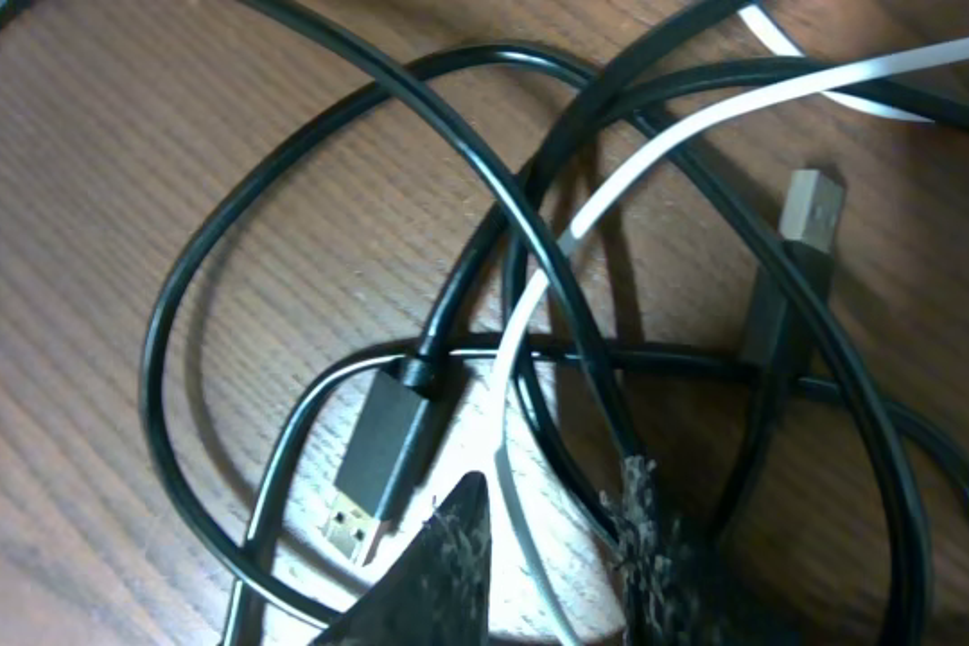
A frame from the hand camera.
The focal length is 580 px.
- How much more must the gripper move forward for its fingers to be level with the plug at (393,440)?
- Roughly 2.1 cm ahead of the tips.
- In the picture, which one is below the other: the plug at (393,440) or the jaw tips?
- In the picture, the jaw tips are below the plug at (393,440).
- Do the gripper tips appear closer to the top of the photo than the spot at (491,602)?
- Yes.
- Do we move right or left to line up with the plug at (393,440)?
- My answer: left.
